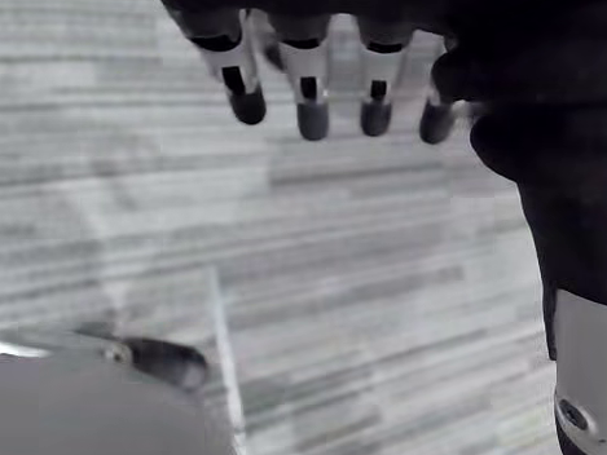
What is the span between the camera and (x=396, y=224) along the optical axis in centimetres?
68.9

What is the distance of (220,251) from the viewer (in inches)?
23.70

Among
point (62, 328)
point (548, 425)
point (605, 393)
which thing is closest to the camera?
point (605, 393)

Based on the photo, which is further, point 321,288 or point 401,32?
point 321,288

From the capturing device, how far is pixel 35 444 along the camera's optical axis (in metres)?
0.183

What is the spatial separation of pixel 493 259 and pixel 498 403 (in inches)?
10.60

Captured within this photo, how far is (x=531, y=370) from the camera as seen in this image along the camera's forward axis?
2.347ft

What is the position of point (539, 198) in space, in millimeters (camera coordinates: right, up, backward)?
(39, 5, -61)

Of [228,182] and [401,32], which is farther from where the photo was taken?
[228,182]

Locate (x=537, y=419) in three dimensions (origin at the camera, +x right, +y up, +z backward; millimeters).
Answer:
(447, -367, -701)

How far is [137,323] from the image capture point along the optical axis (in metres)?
0.557

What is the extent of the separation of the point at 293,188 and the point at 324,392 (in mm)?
331

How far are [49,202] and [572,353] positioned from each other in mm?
628

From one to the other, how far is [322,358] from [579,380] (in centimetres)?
56.1

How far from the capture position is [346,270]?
64.9 cm

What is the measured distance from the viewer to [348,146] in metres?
0.692

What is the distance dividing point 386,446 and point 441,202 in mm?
439

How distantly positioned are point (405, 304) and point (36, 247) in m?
0.553

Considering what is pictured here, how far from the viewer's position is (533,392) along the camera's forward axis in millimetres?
709

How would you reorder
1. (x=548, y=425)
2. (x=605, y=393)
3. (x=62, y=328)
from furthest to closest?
(x=548, y=425), (x=62, y=328), (x=605, y=393)

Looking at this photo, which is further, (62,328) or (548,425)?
(548,425)

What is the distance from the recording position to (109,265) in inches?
22.11

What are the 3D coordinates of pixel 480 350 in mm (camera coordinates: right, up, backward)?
(330, -229, -692)
